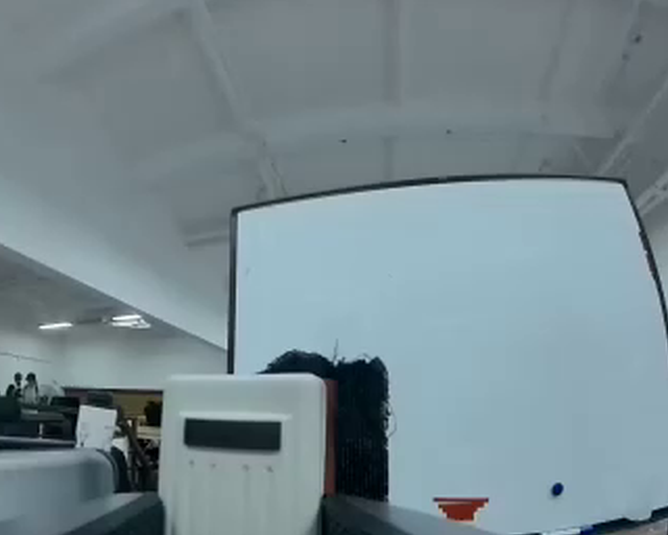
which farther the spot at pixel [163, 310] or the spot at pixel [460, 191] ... the spot at pixel [163, 310]
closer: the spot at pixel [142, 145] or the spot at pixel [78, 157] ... the spot at pixel [78, 157]
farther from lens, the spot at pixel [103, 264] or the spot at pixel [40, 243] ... the spot at pixel [103, 264]
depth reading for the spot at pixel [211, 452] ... 0.08 m
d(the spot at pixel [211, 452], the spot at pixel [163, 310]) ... 3.96 m
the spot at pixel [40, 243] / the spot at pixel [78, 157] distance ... 0.89 m
